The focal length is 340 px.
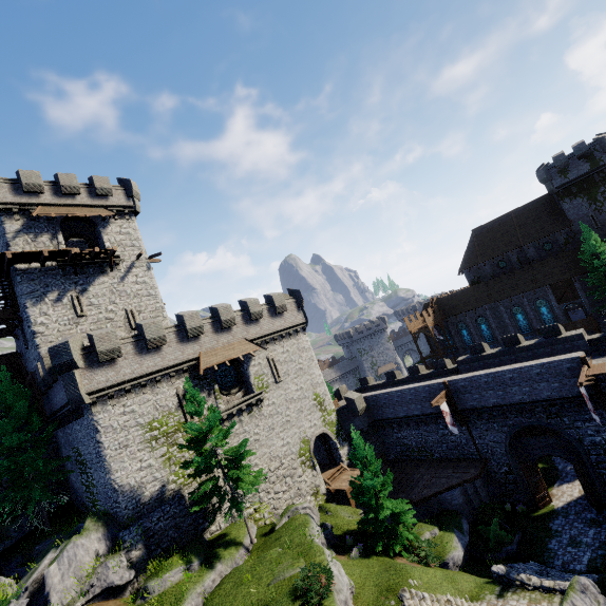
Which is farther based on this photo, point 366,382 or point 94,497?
point 366,382

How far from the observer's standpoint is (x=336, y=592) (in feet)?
53.6

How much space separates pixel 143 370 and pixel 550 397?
93.5 feet

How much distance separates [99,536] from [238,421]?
34.0 ft

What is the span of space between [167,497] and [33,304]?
17.0m

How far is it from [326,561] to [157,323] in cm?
1787

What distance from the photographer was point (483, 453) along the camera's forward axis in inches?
1115

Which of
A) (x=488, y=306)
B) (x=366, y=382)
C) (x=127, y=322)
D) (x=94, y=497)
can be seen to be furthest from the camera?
(x=488, y=306)

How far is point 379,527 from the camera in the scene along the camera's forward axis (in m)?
21.5

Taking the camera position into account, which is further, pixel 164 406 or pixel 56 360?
pixel 164 406

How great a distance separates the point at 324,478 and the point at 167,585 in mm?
15066

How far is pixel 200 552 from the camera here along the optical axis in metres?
20.0

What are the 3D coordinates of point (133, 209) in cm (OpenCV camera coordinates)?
(-1613, -890, 3242)

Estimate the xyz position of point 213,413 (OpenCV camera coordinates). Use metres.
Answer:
(-5.73, 7.10, 22.06)

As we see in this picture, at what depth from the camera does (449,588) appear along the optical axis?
18236 mm

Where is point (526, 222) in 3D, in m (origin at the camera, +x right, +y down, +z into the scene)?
(31.86, -11.50, 47.16)

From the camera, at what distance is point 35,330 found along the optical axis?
25034 mm

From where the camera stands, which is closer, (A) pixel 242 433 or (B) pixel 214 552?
(B) pixel 214 552

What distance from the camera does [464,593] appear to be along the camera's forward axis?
1810 centimetres

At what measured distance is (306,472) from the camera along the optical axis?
2932cm

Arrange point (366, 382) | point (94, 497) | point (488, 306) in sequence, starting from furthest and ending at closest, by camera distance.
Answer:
point (488, 306) → point (366, 382) → point (94, 497)

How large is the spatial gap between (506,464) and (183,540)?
80.5ft

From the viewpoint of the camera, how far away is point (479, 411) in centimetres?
2742
